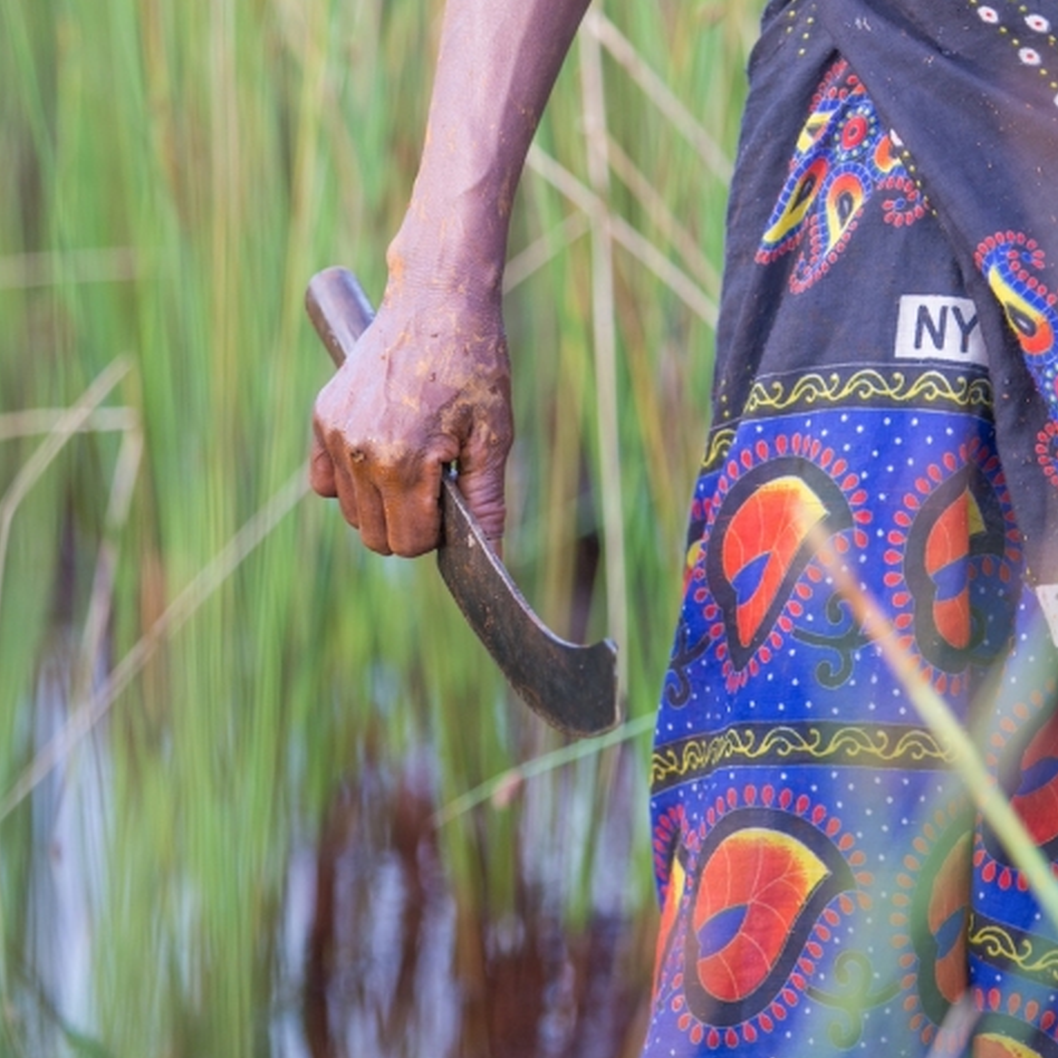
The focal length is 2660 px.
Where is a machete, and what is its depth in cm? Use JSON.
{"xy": [483, 572], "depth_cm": 94.6}
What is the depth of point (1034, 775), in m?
0.907
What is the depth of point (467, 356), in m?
0.947
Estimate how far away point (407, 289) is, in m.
0.954
